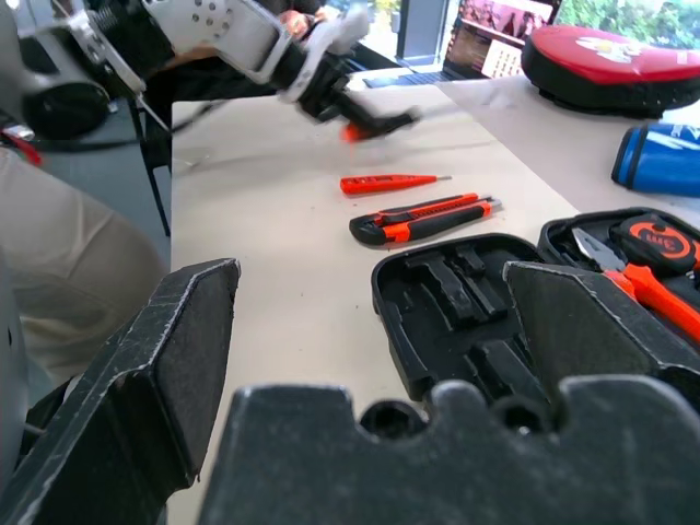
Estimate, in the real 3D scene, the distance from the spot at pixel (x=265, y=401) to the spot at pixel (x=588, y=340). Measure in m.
roughly 0.053 m
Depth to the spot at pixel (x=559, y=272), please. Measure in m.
roughly 0.082 m
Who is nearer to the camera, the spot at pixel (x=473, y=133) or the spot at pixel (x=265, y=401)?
the spot at pixel (x=265, y=401)
